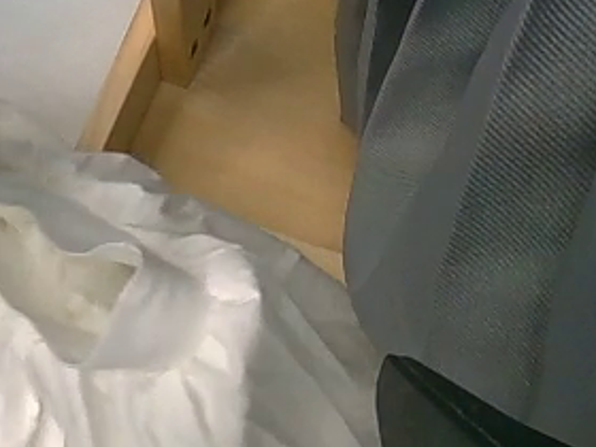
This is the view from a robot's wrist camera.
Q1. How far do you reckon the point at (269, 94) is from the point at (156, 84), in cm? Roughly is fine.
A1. 7 cm

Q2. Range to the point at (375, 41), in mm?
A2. 287 mm

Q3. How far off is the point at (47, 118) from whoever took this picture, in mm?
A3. 477 mm

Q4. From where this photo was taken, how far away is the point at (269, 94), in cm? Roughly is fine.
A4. 49 cm

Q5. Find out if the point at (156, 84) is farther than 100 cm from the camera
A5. no

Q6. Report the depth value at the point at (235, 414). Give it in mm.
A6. 297 mm

